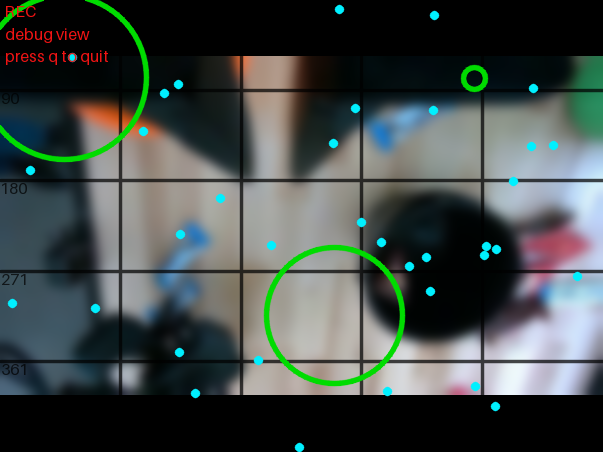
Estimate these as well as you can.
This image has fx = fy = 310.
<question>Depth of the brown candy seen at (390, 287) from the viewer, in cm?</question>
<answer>33.4</answer>
